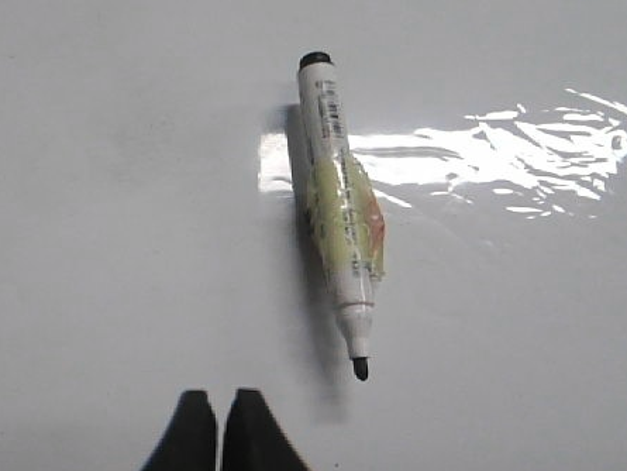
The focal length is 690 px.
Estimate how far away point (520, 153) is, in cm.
29.2
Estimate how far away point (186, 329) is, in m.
0.26
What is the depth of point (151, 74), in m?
0.30
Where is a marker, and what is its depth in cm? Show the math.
Location: (343, 208)
Edge pixels: (310, 224), (377, 204)
Size in the image = √((377 - 310)² + (224 - 204)²) = 70 px
True size ≈ 2.6 cm
Distance = focal length · true size / size in the image = 690 · 2.6 / 70 = 25.6 cm
